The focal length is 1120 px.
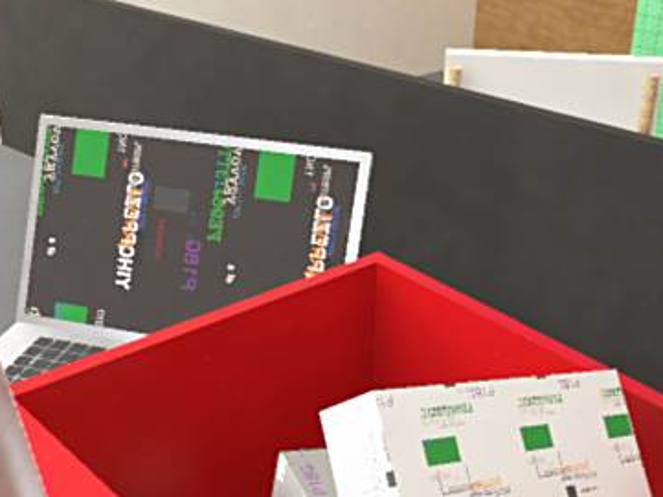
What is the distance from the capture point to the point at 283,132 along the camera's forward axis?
1.521 m

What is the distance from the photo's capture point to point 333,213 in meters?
1.044

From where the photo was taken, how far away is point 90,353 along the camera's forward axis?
1070 millimetres

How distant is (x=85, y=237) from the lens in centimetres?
110.9

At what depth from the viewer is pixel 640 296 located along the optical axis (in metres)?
1.231

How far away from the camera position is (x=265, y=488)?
79.1 centimetres

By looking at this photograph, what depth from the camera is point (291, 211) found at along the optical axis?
105.5 cm
